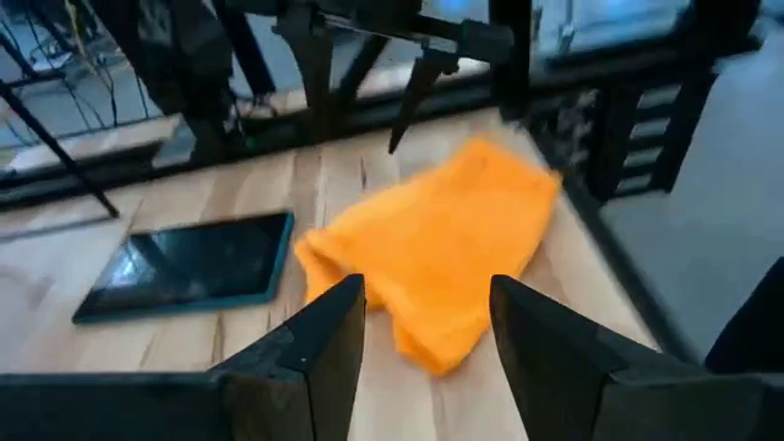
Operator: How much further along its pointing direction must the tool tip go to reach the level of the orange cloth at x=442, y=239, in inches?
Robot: That'd be 7.1 in.
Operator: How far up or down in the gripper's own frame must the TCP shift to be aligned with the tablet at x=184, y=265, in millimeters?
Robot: For the arm to point straight at the tablet at x=184, y=265, its up/down shift in gripper coordinates is 113 mm down.
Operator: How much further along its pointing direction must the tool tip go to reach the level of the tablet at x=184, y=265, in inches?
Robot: That'd be 9.8 in.
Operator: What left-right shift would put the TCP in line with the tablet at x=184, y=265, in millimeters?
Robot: Roughly 216 mm to the left for the tablet at x=184, y=265.
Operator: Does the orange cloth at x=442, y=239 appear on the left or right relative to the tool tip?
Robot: Right, judging by the image.
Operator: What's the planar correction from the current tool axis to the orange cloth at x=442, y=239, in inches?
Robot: To line the gripper up with the orange cloth at x=442, y=239 in its own frame, it should move 1.0 in to the right and 2.3 in down.
